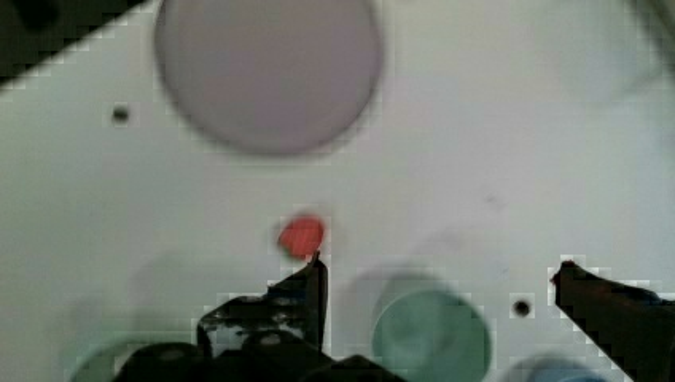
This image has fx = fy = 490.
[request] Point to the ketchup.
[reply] I can't spot any ketchup.
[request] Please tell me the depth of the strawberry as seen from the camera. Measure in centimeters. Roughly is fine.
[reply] Looking through the camera, the strawberry is about 53 centimetres away.
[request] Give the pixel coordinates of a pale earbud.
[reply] I don't see any pale earbud in this image.
